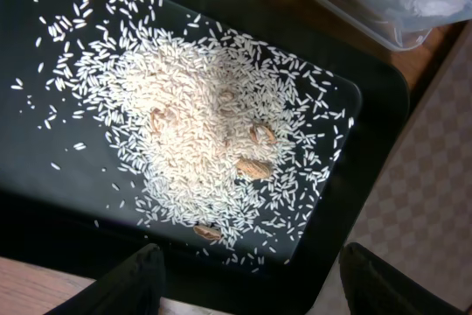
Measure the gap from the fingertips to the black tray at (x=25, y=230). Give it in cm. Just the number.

17.0

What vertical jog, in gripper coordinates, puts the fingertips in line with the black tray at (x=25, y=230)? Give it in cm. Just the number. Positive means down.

5.0

